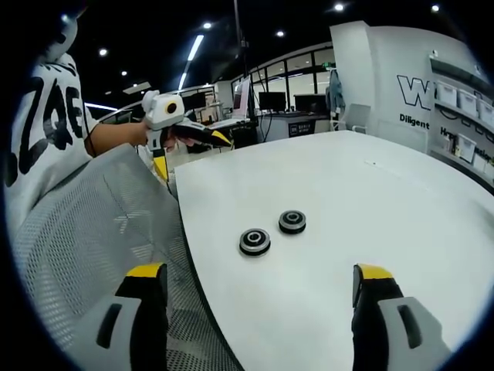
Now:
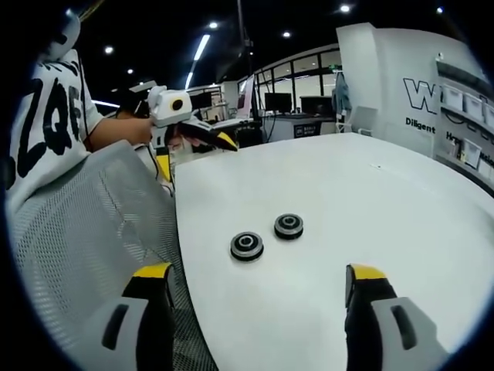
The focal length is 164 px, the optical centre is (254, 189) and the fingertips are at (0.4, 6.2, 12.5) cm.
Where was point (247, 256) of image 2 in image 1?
[255, 251]
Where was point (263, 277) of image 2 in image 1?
[271, 272]
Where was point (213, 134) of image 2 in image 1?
[207, 133]
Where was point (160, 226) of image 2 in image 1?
[166, 226]
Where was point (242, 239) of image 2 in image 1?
[250, 235]
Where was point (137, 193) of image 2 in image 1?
[142, 195]
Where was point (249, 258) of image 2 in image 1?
[257, 253]
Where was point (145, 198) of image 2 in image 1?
[149, 199]
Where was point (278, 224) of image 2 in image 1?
[282, 220]
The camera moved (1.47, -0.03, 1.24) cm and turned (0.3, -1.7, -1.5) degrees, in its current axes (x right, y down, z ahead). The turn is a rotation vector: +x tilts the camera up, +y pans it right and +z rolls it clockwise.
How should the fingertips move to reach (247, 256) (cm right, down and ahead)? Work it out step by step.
Match in image 1: (255, 251)
Lens distortion: too large to triangulate
Estimated depth ≈ 19.2 cm
Right of the camera ≈ -0.9 cm
Down from the camera ≈ 8.3 cm
From the fingertips = (right, down, depth) - fingertips = (-0.9, 8.3, 19.2) - (0.4, 6.2, 12.5) = (-1.3, 2.1, 6.7) cm
Between the fingers? no
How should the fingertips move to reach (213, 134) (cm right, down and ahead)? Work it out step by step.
Match in image 1: (207, 133)
Lens distortion: small
With the camera's turn undone = (207, 133) rotated by (-0.3, 1.7, 1.5) degrees = (214, 133)
Disparity in x = 214 - 213 = 1 px, too small to triangulate
Estimated depth ≈ 26.9 cm
Right of the camera ≈ -7.2 cm
Down from the camera ≈ -9.6 cm
From the fingertips = (right, down, depth) - fingertips = (-7.2, -9.6, 26.9) - (0.4, 6.2, 12.5) = (-7.6, -15.8, 14.4) cm
Between the fingers? no
